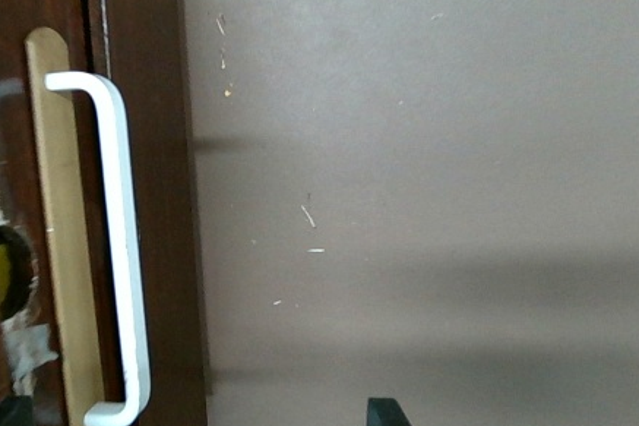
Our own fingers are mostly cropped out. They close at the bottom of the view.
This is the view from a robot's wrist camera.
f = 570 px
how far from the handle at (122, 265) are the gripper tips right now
9.6 cm
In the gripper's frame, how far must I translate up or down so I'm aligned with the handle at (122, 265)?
2.5 cm up
